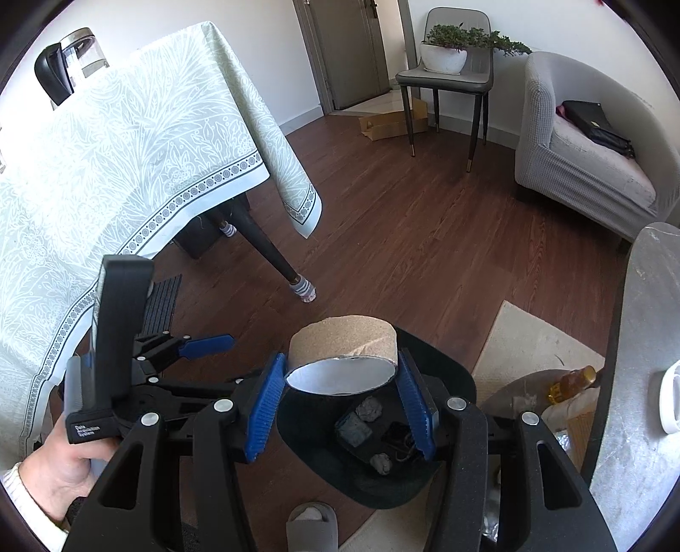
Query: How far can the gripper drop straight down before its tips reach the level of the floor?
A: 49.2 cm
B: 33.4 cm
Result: A
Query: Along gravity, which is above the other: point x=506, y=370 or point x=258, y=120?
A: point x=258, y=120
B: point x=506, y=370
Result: A
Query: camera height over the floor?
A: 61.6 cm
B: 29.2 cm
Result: A
